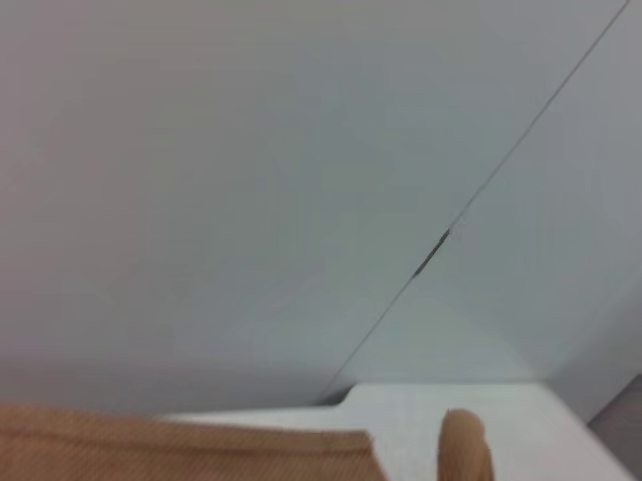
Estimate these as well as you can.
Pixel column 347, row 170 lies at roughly 38.9 cm from the camera.
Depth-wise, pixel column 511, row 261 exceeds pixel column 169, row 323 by 13.1 cm.
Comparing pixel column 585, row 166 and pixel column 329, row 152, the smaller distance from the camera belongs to pixel column 329, row 152.
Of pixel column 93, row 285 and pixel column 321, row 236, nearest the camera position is pixel column 93, row 285.
